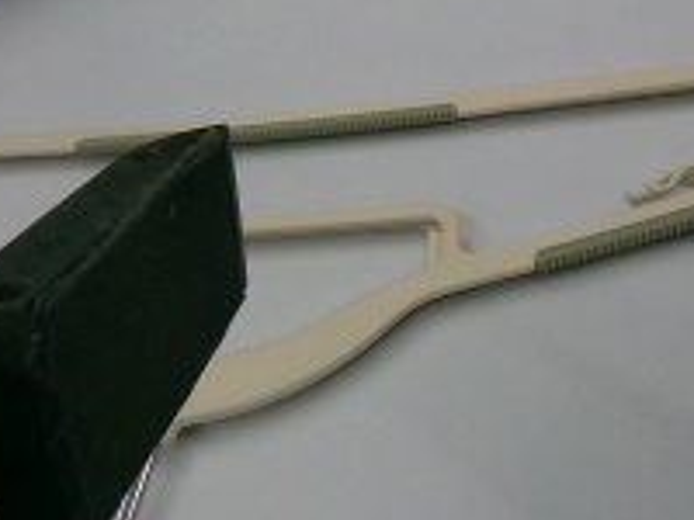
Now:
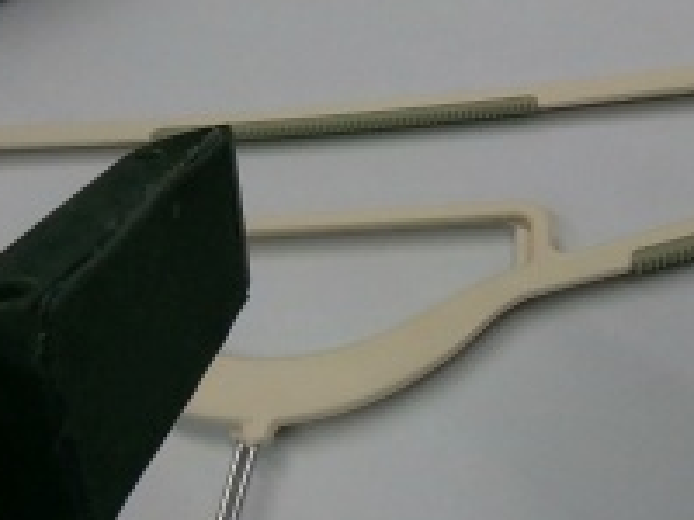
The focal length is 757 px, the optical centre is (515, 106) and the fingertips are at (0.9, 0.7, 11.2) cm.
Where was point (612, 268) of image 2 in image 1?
[516, 268]
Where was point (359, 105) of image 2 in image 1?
[283, 115]
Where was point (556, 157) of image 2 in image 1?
[472, 163]
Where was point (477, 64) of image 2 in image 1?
[402, 74]
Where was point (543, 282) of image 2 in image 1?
[449, 282]
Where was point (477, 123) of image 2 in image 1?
[398, 131]
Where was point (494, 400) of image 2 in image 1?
[396, 396]
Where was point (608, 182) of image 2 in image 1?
[521, 185]
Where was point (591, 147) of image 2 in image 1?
[507, 153]
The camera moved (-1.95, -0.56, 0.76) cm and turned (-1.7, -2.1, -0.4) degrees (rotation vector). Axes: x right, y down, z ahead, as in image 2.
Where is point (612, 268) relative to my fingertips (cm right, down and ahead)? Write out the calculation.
Match in image 1: (516, 268)
Lens distortion: small
Without the rotation = (516, 268) rotated by (1.7, 2.1, 0.4) degrees = (543, 245)
Disparity in x = 543 − 612 = -69 px
Pixels from centre = 543 − 515 = 28 px
Depth = (focal length × move right − pixels from centre × move ahead) ÷ disparity = (757 × (-1.95) − 28 × 0.76) ÷ (-69) = (-1476.15 − 21.28) ÷ (-69) = -1497.43 ÷ (-69) = 21.7 cm
Right of the camera = (x − centre x) × depth ÷ focal length = (612 − 515) × 21.7 ÷ 757 = 2.8 cm
Down from the camera = (y − centre y) × depth ÷ focal length = (268 − 106) × 21.7 ÷ 757 = 4.6 cm
From the fingertips = (right, down, depth) − fingertips = (2.8, 4.6, 21.7) − (0.9, 0.7, 11.2) = (1.9, 3.9, 10.5) cm
Is that point where the fingertips would close? no
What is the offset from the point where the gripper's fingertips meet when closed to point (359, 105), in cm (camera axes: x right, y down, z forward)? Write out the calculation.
Match in image 1: (283, 115)
Lens distortion: small
Without the rotation = (283, 115) rotated by (1.7, 2.1, 0.4) degrees = (313, 91)
Disparity in x = 313 − 359 = -46 px
Pixels from centre = 313 − 515 = -202 px
Depth = (focal length × move right − pixels from centre × move ahead) ÷ disparity = (757 × (-1.95) − (-202) × 0.76) ÷ (-46) = (-1476.15 − (-153.52)) ÷ (-46) = -1322.63 ÷ (-46) = 28.8 cm
Right of the camera = (x − centre x) × depth ÷ focal length = (359 − 515) × 28.8 ÷ 757 = -5.9 cm
Down from the camera = (y − centre y) × depth ÷ focal length = (105 − 106) × 28.8 ÷ 757 = 0.0 cm
From the fingertips = (right, down, depth) − fingertips = (-5.9, 0.0, 28.8) − (0.9, 0.7, 11.2) = (-6.8, -0.7, 17.6) cm
Is that point where the fingertips would close? no
